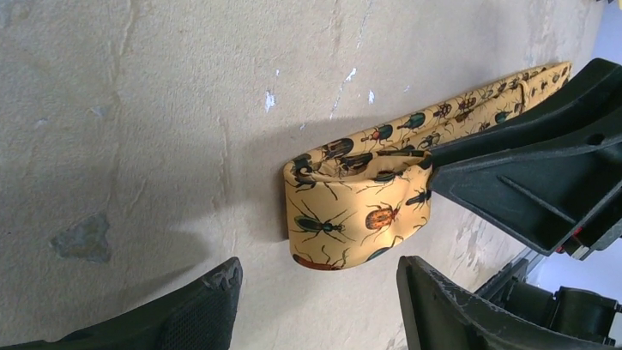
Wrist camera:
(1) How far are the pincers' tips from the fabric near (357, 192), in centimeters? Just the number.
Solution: 3.2
